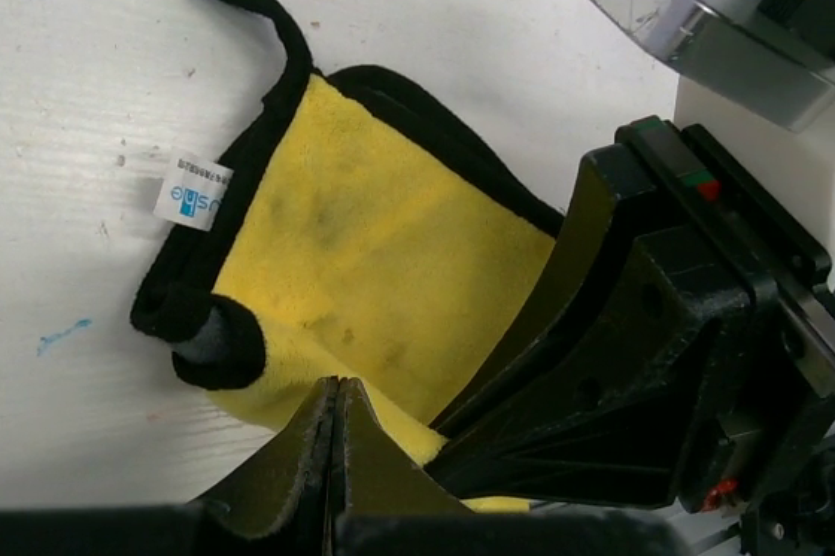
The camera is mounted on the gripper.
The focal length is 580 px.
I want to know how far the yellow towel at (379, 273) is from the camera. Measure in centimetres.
About 21.4 cm from the camera.
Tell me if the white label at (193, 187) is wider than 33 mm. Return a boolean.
false
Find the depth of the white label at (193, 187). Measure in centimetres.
17.7 cm.
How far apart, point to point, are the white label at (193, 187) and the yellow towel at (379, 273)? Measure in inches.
About 2.9 in, straight-line.
